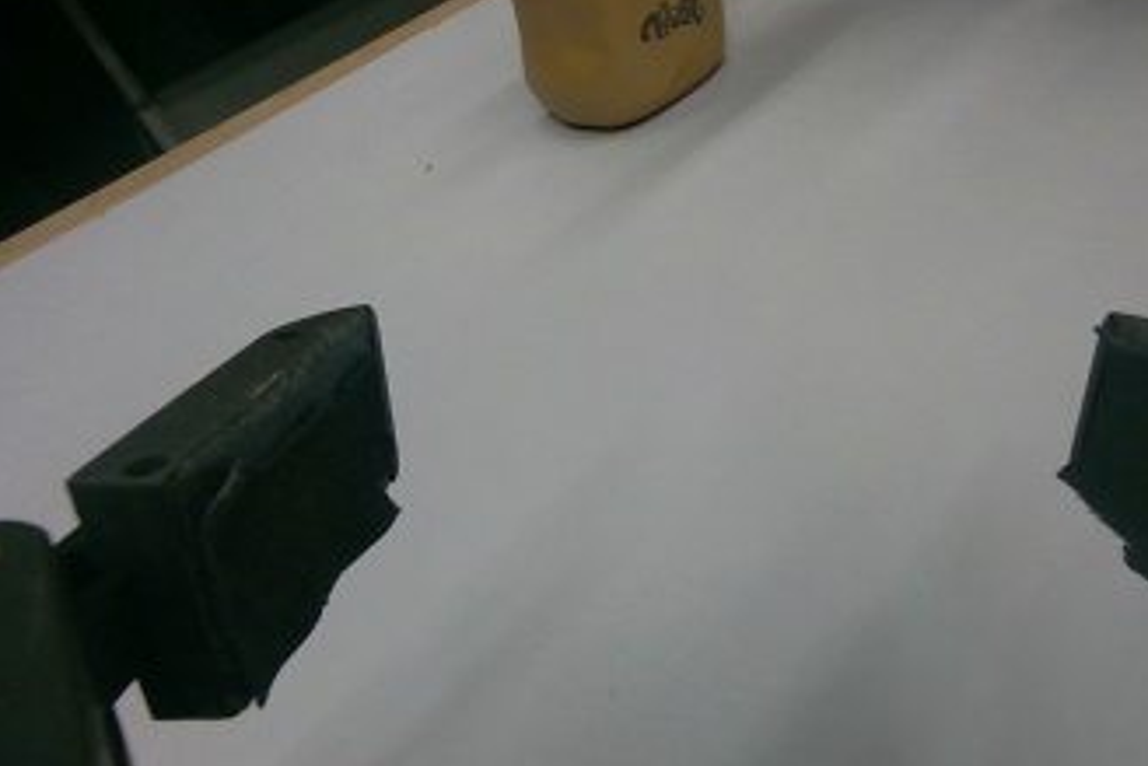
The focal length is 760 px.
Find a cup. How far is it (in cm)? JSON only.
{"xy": [617, 26], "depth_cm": 26.9}
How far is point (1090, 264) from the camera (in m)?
0.193
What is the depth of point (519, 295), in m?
0.236
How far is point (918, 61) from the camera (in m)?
0.286
